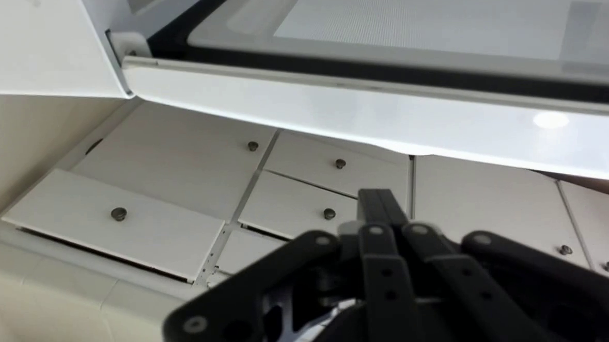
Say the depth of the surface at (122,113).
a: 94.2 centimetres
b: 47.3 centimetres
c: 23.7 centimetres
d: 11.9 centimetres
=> a
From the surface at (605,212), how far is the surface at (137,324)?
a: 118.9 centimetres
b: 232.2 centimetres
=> a
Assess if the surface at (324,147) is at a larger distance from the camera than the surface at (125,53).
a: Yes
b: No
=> a
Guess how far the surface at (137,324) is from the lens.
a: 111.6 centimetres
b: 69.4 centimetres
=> b
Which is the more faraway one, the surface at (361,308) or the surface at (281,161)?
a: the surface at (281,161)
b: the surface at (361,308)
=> a
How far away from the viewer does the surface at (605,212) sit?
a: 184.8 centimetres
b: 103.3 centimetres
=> b
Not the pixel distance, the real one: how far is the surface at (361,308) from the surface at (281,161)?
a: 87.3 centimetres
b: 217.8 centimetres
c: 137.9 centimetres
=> a
